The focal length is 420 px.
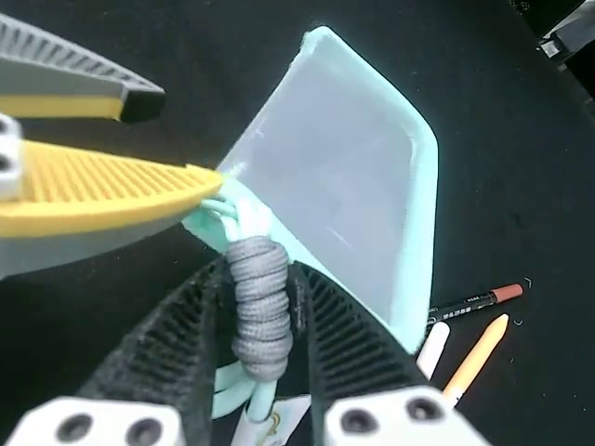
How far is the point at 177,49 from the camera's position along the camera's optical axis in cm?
29.1

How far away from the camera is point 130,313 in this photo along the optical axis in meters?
0.243

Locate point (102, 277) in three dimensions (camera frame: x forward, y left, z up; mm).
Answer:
(244, 119, -31)

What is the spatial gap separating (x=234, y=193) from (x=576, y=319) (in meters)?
0.299

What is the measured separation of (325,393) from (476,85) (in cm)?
33.3

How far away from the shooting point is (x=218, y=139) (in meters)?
0.283

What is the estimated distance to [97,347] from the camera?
234 millimetres

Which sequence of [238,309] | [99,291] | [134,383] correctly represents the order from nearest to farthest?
[134,383] → [238,309] → [99,291]

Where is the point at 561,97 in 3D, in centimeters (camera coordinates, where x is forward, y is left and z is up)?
(37.1, -22.4, 11.2)

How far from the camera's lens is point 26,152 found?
103mm

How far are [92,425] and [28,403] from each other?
0.192 metres

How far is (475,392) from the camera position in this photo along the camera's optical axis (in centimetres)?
28.3

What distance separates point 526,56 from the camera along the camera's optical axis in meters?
0.373

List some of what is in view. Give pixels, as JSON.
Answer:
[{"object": "grey wrapped cord", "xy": [262, 325]}]

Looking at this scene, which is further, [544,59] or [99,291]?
[544,59]

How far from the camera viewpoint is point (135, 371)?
8.7cm

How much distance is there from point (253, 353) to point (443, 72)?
306mm

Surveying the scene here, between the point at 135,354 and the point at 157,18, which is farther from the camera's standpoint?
the point at 157,18
